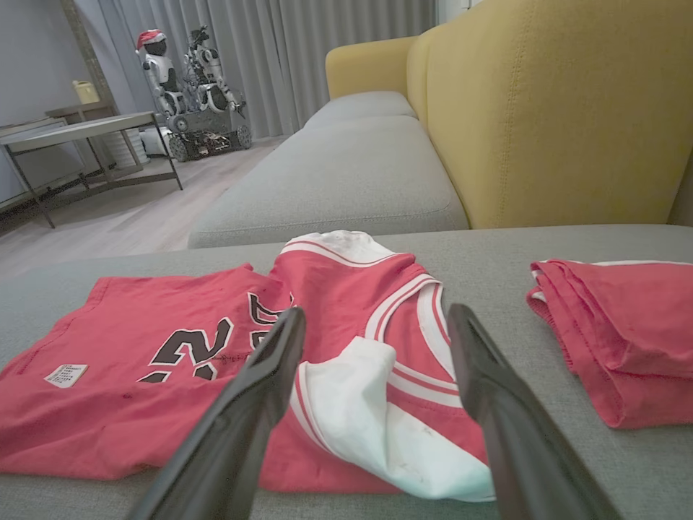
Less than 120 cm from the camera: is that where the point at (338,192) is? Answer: yes
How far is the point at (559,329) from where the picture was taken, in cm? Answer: I'd estimate 22.8 cm.
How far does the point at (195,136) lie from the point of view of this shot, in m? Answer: The camera is 3.232 m from the point at (195,136).
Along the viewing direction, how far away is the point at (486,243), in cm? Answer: Somewhere near 41.6 cm.
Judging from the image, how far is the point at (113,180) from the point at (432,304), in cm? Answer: The distance is about 303.3 cm.
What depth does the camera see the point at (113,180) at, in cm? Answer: 270.5 cm, roughly.
